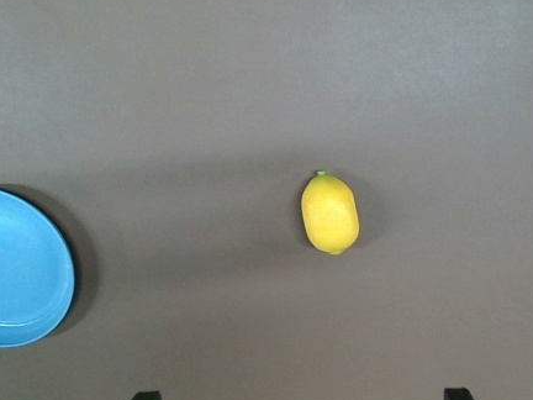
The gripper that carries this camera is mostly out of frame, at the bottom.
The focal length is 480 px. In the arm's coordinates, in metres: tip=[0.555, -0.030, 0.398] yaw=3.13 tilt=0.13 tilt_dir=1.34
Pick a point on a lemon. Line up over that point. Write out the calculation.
Lemon: at (331, 225)
Where the gripper would land: (331, 200)
Error right in the image ≈ 0.000 m
Error up in the image ≈ -0.026 m
Image right, in the arm's axes = (cos(yaw), sin(yaw)) = (cos(3.13), sin(3.13)) = (-1.000, 0.012)
Image up, in the arm's axes = (-sin(yaw), cos(yaw)) = (-0.012, -1.000)
Move = error right × image right + error up × image up = 0.000 × (-1.000, 0.012) + (-0.026) × (-0.012, -1.000) = (0.000, 0.026) m
New position = tip + move = (0.555, -0.030) + (0.000, 0.026) = (0.555, -0.004) m
Distance to move = √(0.000² + 0.026²) = 0.026 m
Lined up already (within 0.02 m)? 0.026 ≥ 0.02, so no
